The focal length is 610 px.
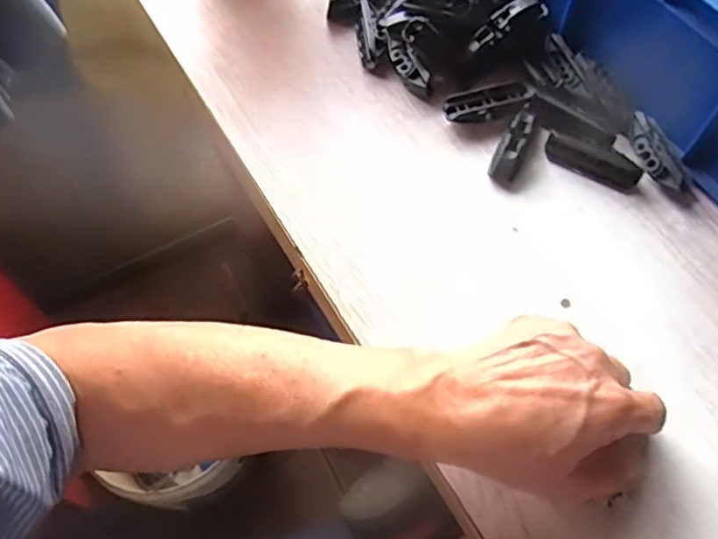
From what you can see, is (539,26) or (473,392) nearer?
(473,392)

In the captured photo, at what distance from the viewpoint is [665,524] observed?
365mm

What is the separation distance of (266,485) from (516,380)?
0.904m

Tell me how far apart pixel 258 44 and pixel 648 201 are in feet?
1.154

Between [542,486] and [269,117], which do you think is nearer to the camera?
[542,486]

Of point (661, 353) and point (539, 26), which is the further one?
point (539, 26)

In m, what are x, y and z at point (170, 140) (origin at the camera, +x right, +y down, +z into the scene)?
(-0.392, -0.269, 1.266)

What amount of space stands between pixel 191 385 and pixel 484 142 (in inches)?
11.84

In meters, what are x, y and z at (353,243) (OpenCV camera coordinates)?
(-0.004, -0.019, 0.450)

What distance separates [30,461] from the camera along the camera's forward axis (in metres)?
0.283

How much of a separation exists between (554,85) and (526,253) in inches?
5.97

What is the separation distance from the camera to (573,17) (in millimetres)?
501

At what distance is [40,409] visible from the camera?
30.0 cm

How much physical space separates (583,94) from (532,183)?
9.5cm

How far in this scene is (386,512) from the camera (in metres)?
0.493

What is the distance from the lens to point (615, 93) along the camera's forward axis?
19.30 inches

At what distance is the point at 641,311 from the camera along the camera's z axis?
429mm

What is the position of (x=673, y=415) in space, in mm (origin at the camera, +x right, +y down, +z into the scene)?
(197, 91, 394)

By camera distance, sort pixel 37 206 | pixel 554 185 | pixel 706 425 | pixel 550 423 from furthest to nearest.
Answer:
pixel 37 206, pixel 554 185, pixel 706 425, pixel 550 423

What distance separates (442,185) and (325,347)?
0.186m

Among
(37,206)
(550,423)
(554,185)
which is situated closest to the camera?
(550,423)

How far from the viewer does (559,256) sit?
17.69 inches

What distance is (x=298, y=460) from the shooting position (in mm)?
1141
